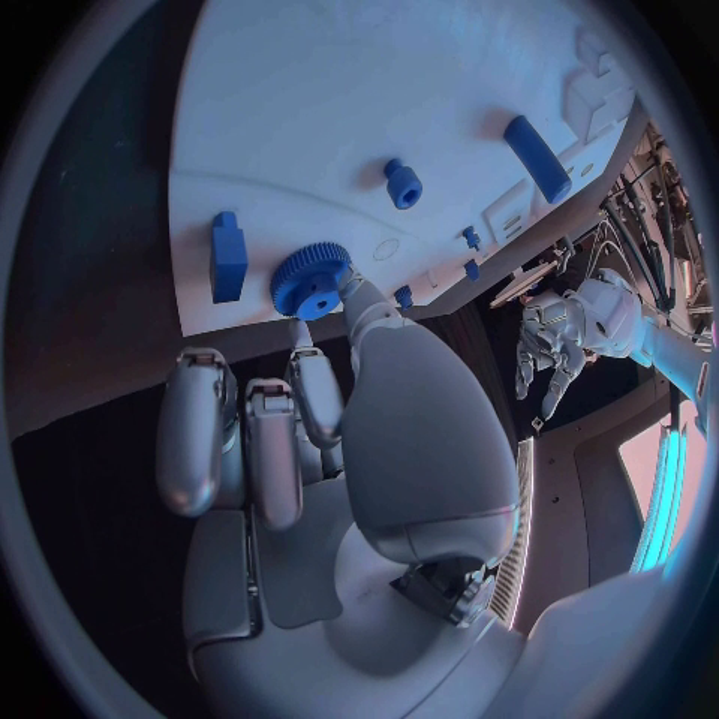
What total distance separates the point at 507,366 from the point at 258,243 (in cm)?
283.1

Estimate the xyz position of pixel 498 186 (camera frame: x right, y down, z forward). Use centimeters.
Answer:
(12.0, -11.6, 11.9)

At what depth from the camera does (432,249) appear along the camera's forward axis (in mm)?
182

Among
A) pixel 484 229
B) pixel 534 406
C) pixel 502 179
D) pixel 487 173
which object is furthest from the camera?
pixel 534 406

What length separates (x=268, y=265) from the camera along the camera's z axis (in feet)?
0.354

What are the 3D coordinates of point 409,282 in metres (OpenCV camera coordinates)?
(0.068, -0.076, 0.234)

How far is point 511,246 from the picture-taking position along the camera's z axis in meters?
0.269

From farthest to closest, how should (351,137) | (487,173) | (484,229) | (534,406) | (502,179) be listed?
1. (534,406)
2. (484,229)
3. (502,179)
4. (487,173)
5. (351,137)

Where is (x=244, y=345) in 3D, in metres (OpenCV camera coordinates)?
(-0.117, -0.013, 0.198)

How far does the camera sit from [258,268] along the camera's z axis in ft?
0.346

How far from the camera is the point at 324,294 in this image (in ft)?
0.403

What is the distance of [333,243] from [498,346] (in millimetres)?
2776

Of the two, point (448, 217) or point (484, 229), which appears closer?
point (448, 217)

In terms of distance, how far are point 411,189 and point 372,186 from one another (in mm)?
18

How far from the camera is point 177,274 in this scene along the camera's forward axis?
0.245 feet

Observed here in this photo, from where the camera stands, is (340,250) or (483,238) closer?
(340,250)

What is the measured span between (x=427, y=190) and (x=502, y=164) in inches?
2.27

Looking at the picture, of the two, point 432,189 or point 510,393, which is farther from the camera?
point 510,393

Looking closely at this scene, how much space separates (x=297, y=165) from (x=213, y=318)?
4.27 inches

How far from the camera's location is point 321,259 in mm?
110

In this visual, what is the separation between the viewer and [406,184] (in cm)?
6.3

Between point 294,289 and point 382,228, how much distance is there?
0.067 m

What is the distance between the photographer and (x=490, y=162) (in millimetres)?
79
